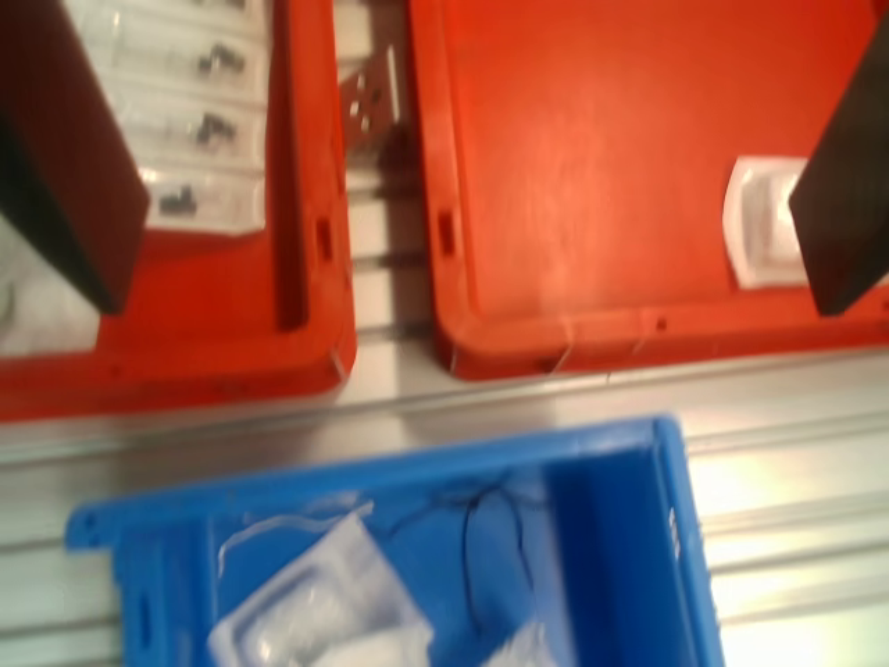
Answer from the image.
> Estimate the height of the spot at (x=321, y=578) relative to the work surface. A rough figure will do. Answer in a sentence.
Its height is 2 centimeters.
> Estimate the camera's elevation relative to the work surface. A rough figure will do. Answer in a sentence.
The camera is at 44 centimeters.
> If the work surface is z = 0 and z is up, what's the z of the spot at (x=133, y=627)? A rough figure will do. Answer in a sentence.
It's 7 centimeters up.
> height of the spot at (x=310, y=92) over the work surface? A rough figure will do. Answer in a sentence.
It's 7 centimeters up.
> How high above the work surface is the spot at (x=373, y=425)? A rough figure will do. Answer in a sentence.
Its height is 0 centimeters.
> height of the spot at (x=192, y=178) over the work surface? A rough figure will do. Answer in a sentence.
It's 2 centimeters up.
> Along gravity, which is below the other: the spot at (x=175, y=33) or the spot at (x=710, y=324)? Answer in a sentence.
It's the spot at (x=175, y=33).
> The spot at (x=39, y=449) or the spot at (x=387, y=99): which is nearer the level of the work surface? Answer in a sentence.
The spot at (x=39, y=449) is lower.
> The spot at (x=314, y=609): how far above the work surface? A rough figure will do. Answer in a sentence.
Its height is 3 centimeters.
